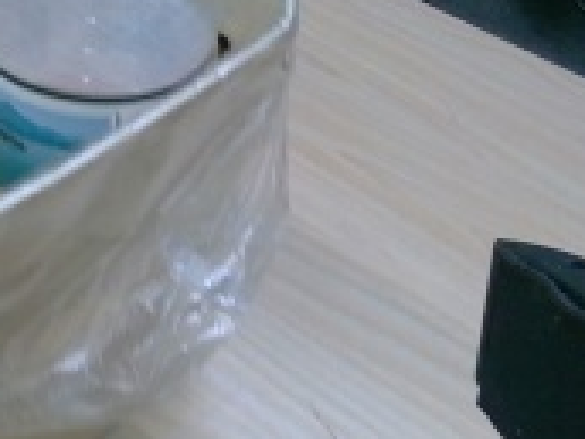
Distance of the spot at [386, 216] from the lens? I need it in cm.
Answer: 35.4 centimetres
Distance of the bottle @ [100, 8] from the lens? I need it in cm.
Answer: 15.7 centimetres
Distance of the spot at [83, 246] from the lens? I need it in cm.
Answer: 15.0 centimetres
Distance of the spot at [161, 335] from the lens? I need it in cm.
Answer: 17.9 centimetres
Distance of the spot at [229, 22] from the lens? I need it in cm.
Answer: 20.9 centimetres
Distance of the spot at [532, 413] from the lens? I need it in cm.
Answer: 9.2 centimetres
